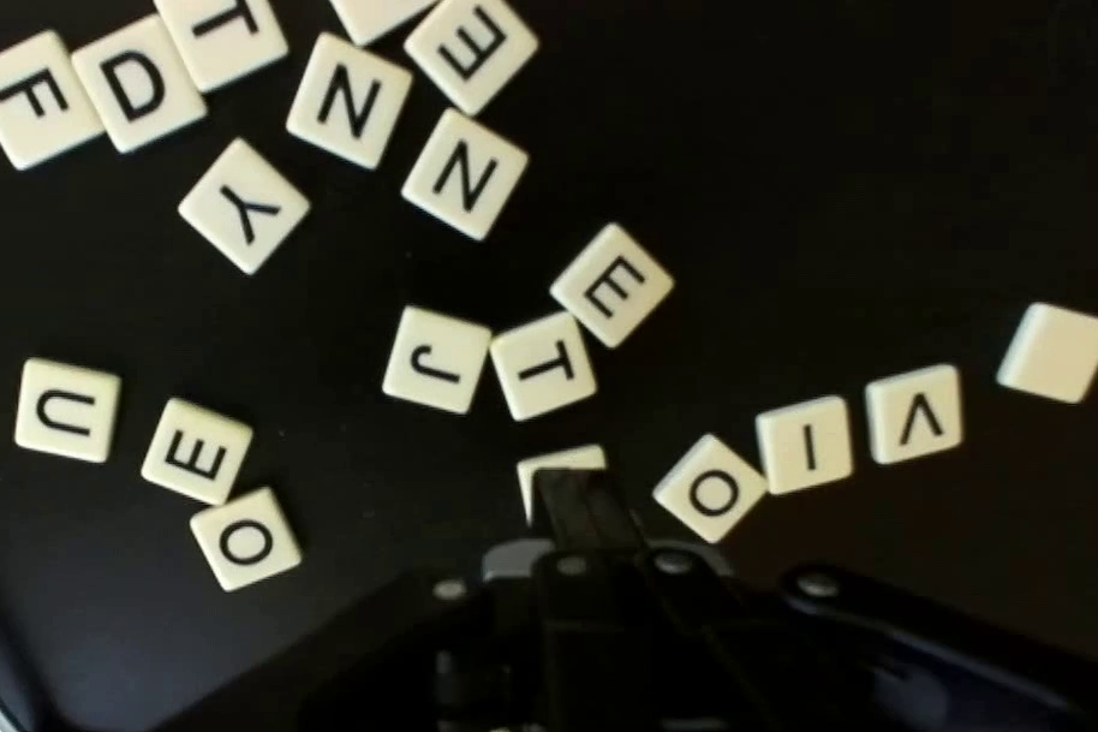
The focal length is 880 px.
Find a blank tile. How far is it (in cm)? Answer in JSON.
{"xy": [1057, 353], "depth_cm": 19.2}
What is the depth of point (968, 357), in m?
0.19
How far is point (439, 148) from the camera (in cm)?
17.0
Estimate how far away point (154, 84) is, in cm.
16.3
